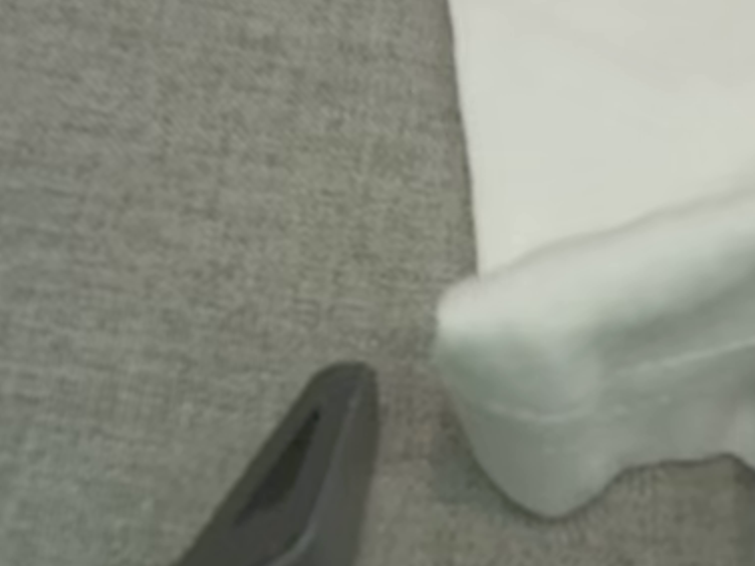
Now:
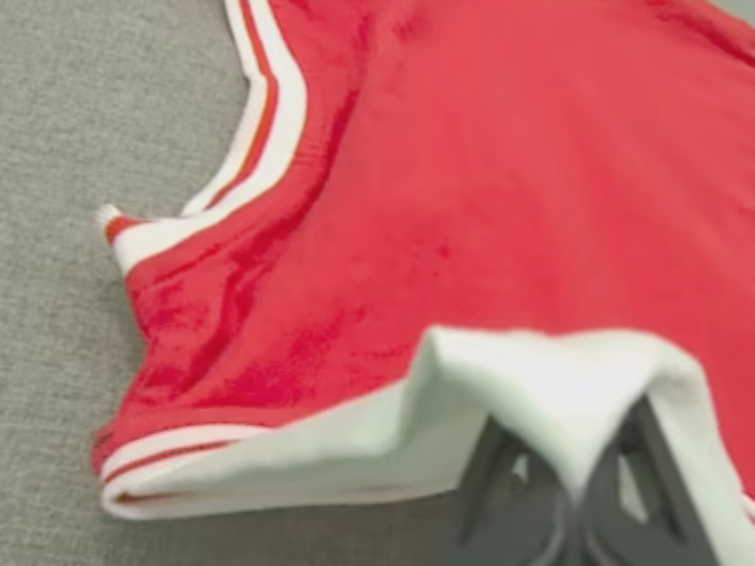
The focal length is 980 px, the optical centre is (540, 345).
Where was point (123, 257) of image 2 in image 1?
moved
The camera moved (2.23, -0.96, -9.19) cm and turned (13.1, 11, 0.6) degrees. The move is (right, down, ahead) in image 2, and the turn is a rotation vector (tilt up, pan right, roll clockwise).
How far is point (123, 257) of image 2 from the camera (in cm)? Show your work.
Same point in image 1: it moved, so can't triangulate
Estimated depth: about 21.0 cm
